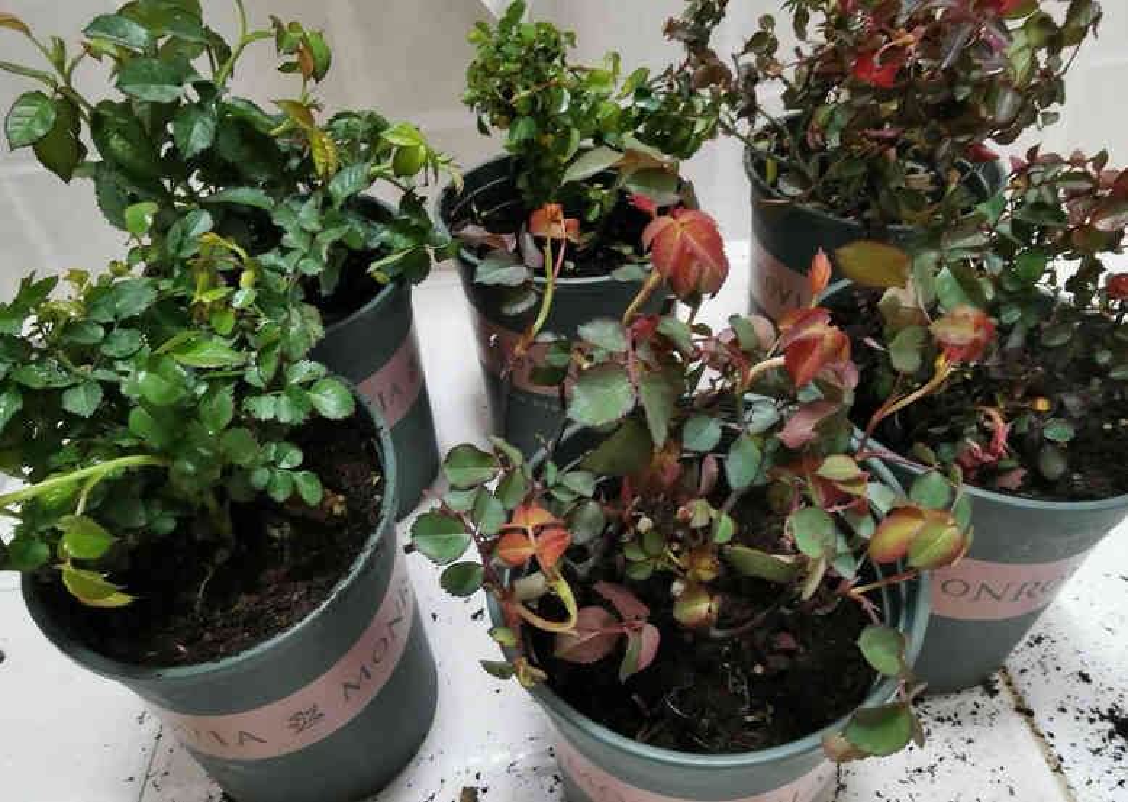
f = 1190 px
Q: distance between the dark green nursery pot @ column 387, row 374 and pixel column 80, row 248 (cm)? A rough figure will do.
28
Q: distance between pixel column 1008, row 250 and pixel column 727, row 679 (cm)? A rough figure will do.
18
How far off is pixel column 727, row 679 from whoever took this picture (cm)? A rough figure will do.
40
